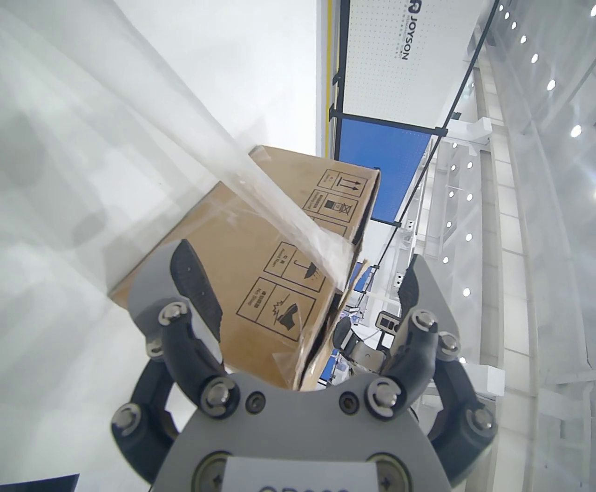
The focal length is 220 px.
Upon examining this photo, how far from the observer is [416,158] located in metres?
2.38

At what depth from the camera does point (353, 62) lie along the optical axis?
1919 mm

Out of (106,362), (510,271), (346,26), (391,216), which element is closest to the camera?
(106,362)

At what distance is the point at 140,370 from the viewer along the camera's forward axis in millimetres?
221

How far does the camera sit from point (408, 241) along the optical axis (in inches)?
260.69

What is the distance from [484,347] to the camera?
4738mm

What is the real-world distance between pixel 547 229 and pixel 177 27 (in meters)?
6.89

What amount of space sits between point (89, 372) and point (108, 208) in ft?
0.45

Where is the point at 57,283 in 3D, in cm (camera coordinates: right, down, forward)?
(-16.0, 2.4, 13.5)

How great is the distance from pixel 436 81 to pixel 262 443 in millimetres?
2515

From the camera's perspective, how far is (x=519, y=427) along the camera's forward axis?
3546 mm

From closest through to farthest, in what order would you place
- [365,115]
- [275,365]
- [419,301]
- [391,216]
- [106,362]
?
1. [419,301]
2. [275,365]
3. [106,362]
4. [365,115]
5. [391,216]

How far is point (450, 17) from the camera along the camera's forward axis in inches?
55.77

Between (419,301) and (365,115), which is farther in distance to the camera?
(365,115)

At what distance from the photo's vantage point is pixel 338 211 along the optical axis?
8.55 inches

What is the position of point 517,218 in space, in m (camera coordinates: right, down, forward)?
(5.273, -0.695, 5.202)

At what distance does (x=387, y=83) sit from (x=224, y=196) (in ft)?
7.77

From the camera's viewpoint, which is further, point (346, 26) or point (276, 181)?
point (346, 26)

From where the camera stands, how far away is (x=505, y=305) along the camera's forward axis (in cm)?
459.9

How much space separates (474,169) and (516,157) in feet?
3.29

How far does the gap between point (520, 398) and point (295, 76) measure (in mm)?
6223

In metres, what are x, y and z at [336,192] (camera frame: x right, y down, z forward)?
(0.034, -0.057, 0.233)

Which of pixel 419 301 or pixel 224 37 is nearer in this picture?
pixel 419 301
